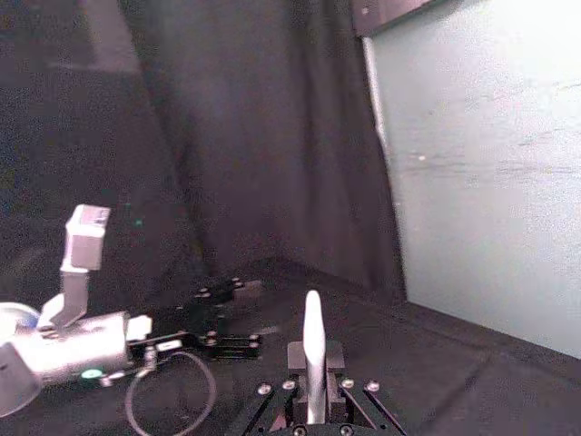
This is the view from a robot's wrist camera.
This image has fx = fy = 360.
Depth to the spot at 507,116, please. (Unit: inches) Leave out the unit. 25.0
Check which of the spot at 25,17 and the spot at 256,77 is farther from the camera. spot at 256,77
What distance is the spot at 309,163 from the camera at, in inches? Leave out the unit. 34.3
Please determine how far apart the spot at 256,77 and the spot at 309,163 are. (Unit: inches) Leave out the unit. 9.1
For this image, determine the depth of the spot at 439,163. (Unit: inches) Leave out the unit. 30.5
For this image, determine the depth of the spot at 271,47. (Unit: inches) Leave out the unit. 31.2
